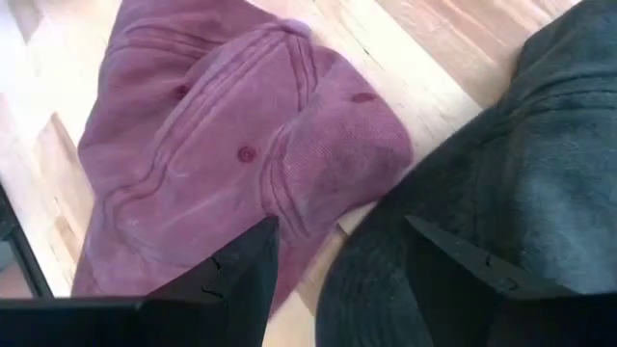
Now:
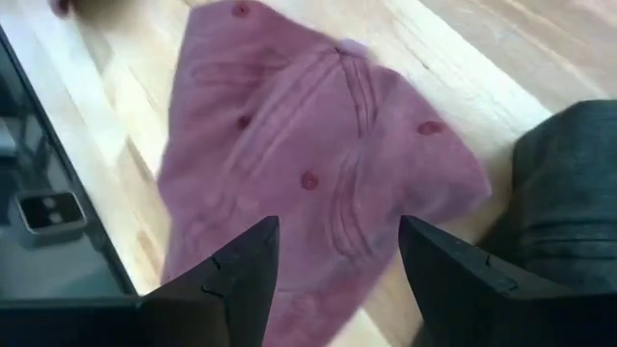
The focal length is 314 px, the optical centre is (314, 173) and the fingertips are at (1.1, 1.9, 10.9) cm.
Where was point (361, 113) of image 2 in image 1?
[301, 88]
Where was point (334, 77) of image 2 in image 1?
[277, 53]
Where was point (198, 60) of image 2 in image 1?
[135, 22]
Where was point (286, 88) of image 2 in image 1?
[229, 60]
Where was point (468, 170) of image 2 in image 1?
[394, 133]
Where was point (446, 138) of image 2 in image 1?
[377, 105]
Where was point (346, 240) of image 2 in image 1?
[275, 204]
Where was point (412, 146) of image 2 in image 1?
[345, 112]
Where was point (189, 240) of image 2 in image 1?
[109, 209]
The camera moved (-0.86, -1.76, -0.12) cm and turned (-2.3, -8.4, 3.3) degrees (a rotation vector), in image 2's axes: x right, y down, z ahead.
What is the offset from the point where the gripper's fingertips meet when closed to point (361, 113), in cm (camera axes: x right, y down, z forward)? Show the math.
Match in image 1: (301, 88)
Lens distortion: small
With the camera's turn undone = (301, 88) rotated by (2.3, 8.4, -3.3) degrees = (342, 74)
Shift in y = 74 - 113 = -39 px
Pixels from centre = 74 - 173 = -99 px
Depth = (focal length · move down - pixels from centre · move ahead) / shift = (314 · (-1.76) - (-99) · (-0.12)) / (-39) = (-552.64 - 11.88) / (-39) = -564.52 / (-39) = 14.5 cm
Right of the camera = (x - centre x) · depth / focal length = (361 - 314) · 14.5 / 314 = 2.2 cm
Down from the camera = (y - centre y) · depth / focal length = (113 - 173) · 14.5 / 314 = -2.8 cm
Offset = (right, down, depth) - fingertips = (2.2, -2.8, 14.5) - (1.1, 1.9, 10.9) = (1.1, -4.7, 3.6) cm
If I closed now, would that point be between the fingertips? no
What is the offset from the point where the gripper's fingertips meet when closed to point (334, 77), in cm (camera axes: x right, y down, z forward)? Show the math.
Match in image 1: (277, 53)
Lens distortion: small
With the camera's turn undone = (277, 53) rotated by (2.3, 8.4, -3.3) degrees = (316, 40)
Shift in y = 40 - 77 = -37 px
Pixels from centre = 40 - 173 = -133 px
Depth = (focal length · move down - pixels from centre · move ahead) / shift = (314 · (-1.76) - (-133) · (-0.12)) / (-37) = (-552.64 - 15.96) / (-37) = -568.6 / (-37) = 15.4 cm
Right of the camera = (x - centre x) · depth / focal length = (334 - 314) · 15.4 / 314 = 1.0 cm
Down from the camera = (y - centre y) · depth / focal length = (77 - 173) · 15.4 / 314 = -4.7 cm
Offset = (right, down, depth) - fingertips = (1.0, -4.7, 15.4) - (1.1, 1.9, 10.9) = (-0.1, -6.6, 4.5) cm
If I closed now, would that point be between the fingertips? no
